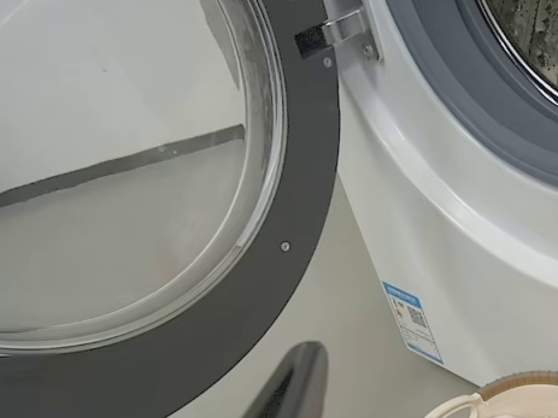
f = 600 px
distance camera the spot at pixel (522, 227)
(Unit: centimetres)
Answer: Roughly 46.9 centimetres.
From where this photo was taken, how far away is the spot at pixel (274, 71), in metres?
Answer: Close to 0.514 metres.
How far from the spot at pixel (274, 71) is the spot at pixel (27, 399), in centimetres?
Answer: I'd say 30.4 centimetres.
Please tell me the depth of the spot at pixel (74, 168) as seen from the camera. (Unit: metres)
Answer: The camera is 0.492 metres from the spot at pixel (74, 168).
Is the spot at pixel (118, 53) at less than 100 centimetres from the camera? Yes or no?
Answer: Yes
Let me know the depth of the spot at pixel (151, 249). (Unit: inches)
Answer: Close to 20.2 inches.
